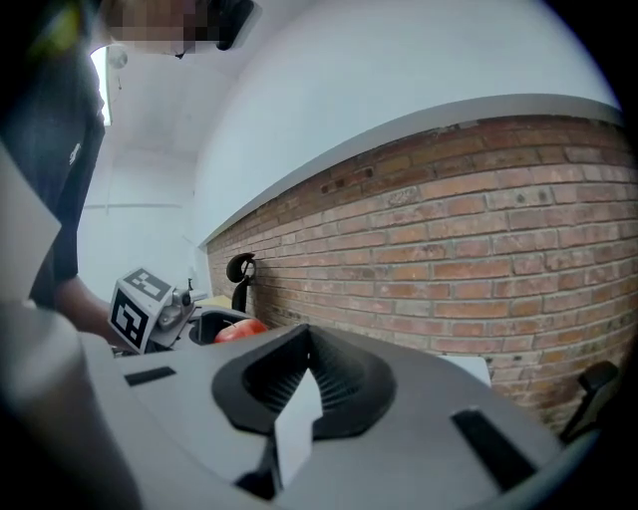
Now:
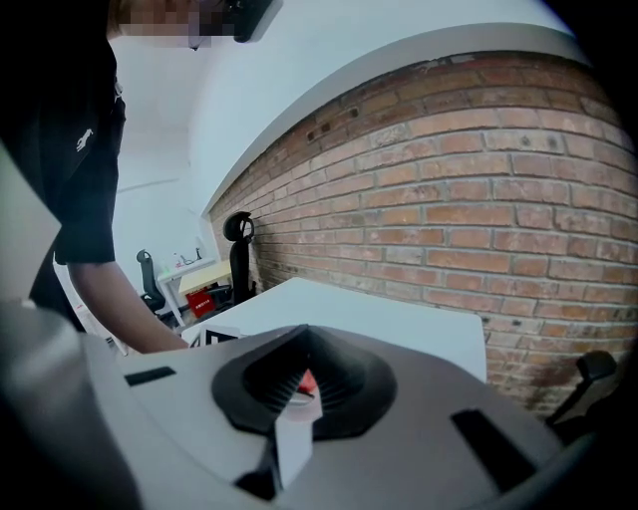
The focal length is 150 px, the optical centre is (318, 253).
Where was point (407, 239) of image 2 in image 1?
[416, 293]
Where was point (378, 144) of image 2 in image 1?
[390, 205]
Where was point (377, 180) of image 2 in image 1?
[388, 238]
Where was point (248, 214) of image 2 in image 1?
[252, 255]
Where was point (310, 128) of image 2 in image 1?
[324, 182]
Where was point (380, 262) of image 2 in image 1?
[389, 314]
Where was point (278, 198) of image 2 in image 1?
[285, 244]
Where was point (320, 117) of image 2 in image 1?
[335, 172]
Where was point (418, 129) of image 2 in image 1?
[428, 193]
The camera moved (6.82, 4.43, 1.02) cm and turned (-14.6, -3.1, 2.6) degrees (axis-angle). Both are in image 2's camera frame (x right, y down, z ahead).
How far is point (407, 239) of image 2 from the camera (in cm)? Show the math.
Match in image 1: (416, 293)
Lens distortion: too large to triangulate
Depth by eye: about 38.8 cm
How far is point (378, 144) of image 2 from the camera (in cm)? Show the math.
Match in image 1: (390, 205)
Lens distortion: too large to triangulate
Depth by eye: about 35.5 cm
